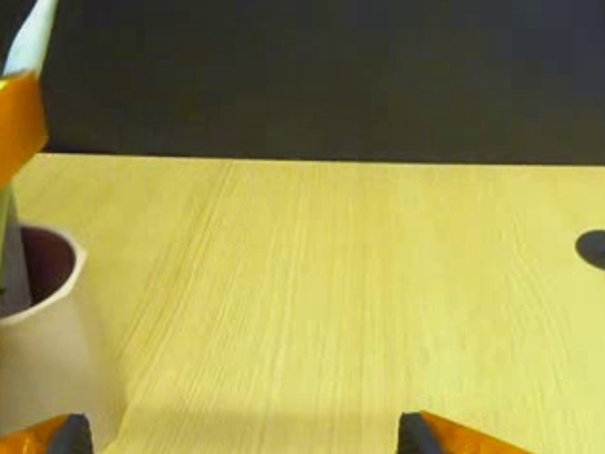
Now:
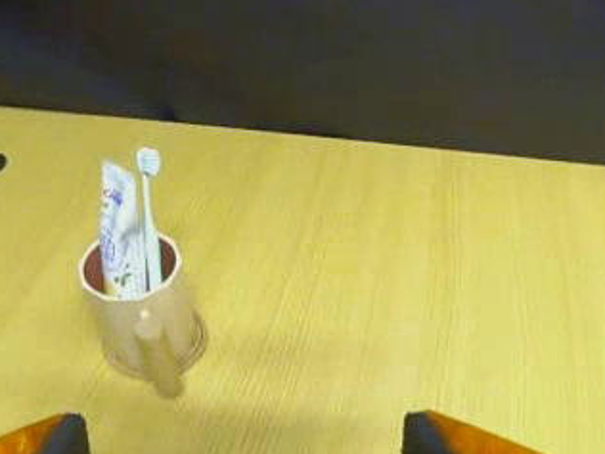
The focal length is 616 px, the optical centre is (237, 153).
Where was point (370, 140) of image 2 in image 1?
[105, 144]
